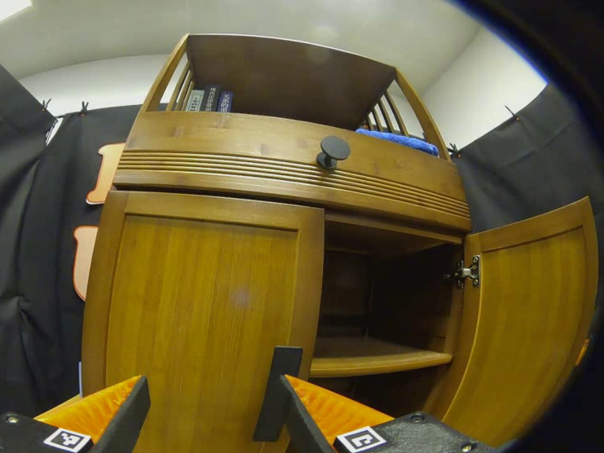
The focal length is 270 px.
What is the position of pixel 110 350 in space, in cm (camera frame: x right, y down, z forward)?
(-19.9, 15.5, 19.5)

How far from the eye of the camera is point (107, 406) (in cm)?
6.5

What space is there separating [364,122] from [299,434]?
2.853ft

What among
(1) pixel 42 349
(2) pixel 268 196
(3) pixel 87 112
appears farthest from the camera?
(3) pixel 87 112

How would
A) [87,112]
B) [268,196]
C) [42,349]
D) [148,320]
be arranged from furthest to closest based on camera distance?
[87,112] > [42,349] > [268,196] > [148,320]

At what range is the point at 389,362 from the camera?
0.33 meters

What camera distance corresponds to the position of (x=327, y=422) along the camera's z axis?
8.3 centimetres

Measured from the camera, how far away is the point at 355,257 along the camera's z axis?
68.3 centimetres

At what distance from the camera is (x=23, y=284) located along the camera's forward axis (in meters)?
0.47

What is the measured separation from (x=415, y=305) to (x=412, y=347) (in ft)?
0.31

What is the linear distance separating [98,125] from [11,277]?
76.5cm

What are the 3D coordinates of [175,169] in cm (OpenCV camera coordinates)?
(-15.0, -8.5, 28.9)

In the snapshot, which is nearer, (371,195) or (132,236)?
(132,236)

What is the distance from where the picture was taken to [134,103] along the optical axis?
0.86m

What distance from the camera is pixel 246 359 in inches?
9.59

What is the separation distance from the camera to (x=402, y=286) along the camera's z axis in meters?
0.56

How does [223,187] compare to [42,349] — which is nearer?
[223,187]

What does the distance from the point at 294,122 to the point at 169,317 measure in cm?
34.2

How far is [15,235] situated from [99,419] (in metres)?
0.96

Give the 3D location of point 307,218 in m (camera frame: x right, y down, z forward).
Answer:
(0.007, -0.010, 0.310)

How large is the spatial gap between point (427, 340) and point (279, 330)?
0.34m

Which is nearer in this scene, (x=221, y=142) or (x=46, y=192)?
(x=221, y=142)

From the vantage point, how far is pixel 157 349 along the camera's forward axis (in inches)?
8.52
